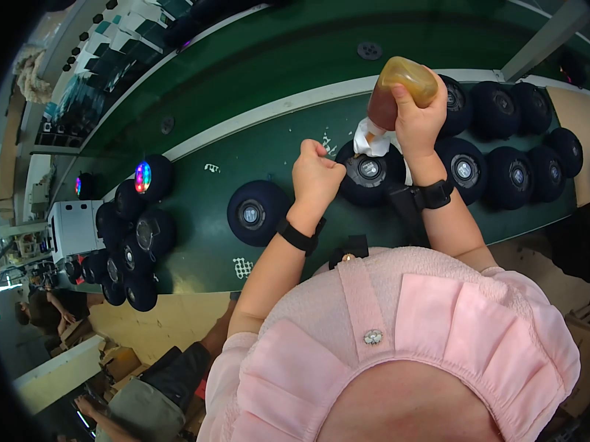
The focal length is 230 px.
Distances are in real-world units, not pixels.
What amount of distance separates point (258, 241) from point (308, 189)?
0.178m

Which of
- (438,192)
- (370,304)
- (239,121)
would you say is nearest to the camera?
(370,304)

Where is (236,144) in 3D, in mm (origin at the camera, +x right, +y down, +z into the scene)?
(-147, -189, 527)

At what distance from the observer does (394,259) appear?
0.698 feet

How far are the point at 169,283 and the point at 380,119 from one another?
74.2cm

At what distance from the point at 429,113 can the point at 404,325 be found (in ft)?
0.776

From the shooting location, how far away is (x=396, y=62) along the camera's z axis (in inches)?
7.40

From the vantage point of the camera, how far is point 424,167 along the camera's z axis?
25.5 centimetres

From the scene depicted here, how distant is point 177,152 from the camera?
0.577m

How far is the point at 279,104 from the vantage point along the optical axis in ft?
1.592

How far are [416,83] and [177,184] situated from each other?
626mm

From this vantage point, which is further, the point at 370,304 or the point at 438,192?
the point at 438,192

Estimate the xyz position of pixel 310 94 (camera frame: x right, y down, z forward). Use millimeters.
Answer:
(30, -291, 461)

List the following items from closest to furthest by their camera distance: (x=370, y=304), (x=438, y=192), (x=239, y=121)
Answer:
(x=370, y=304) < (x=438, y=192) < (x=239, y=121)

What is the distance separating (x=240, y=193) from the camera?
43.9 cm

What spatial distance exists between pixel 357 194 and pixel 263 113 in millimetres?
302

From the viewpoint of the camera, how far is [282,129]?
0.491m

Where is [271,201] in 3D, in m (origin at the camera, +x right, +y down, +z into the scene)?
(-0.044, -0.038, 0.432)

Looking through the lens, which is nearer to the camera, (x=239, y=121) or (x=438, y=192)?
(x=438, y=192)

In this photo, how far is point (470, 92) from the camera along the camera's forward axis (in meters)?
0.321

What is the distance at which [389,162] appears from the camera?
1.159 feet

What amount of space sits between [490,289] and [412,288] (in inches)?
3.14
